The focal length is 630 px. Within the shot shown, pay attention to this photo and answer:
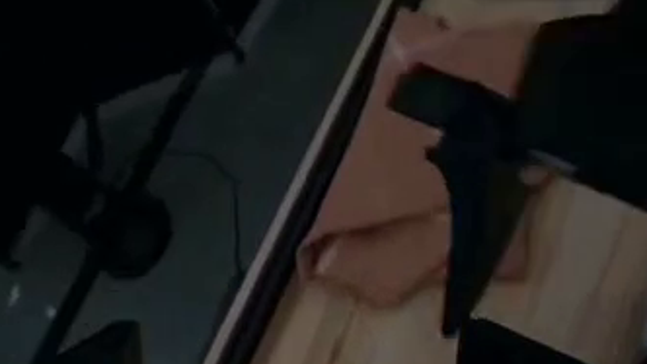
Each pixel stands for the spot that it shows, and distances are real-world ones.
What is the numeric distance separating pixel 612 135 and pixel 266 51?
174.2 cm

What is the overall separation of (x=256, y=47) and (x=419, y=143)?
142.6cm

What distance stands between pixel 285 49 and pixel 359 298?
1421 mm

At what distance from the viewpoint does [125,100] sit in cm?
198.4

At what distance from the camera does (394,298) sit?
0.49 m

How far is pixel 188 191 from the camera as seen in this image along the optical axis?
1729 mm

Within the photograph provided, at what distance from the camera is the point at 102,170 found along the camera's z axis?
1888 mm

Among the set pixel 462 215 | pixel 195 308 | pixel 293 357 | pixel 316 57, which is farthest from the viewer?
pixel 316 57

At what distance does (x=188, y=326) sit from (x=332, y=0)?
1.00m

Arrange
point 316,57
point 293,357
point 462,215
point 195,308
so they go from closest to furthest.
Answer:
point 462,215 → point 293,357 → point 195,308 → point 316,57

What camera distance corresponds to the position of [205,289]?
156.0cm

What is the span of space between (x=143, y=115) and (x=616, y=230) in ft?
5.45

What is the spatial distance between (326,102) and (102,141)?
29.30 inches

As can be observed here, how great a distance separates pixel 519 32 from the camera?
1.885ft

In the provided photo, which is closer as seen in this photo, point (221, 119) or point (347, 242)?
point (347, 242)

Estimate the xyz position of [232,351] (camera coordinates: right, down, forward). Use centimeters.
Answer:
(-7.6, 14.2, 51.6)

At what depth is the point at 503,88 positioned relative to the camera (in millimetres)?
528

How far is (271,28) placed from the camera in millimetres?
1906

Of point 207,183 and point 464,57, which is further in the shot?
point 207,183

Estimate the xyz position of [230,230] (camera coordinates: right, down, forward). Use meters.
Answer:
(-0.241, 0.126, 1.618)

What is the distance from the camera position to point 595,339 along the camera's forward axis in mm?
444

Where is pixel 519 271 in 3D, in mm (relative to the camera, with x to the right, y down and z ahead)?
(142, 66, 478)

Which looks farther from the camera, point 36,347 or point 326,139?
point 36,347
